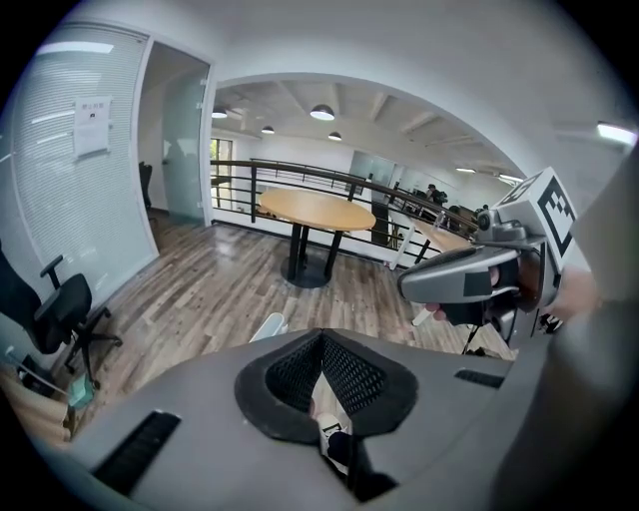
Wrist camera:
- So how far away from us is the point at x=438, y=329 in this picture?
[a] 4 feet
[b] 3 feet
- a
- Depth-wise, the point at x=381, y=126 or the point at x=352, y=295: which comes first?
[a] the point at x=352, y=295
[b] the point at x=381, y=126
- a
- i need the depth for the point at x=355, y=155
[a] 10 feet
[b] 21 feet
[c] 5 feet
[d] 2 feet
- b
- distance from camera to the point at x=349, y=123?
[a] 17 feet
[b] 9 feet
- a
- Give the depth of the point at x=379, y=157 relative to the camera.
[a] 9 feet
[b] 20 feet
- b
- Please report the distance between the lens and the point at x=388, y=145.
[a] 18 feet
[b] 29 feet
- a
